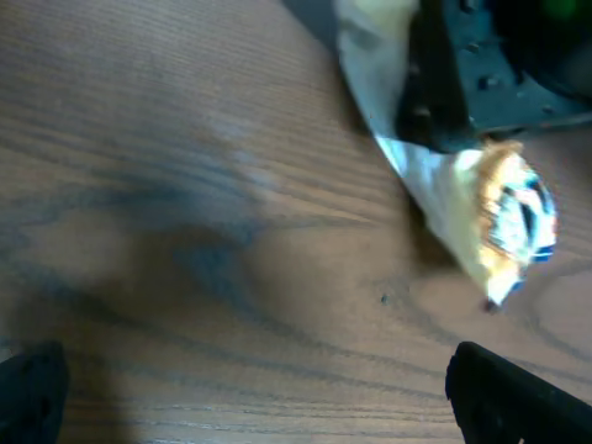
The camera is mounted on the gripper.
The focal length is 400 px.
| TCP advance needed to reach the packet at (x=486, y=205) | 11.5 cm |
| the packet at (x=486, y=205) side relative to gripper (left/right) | Right |
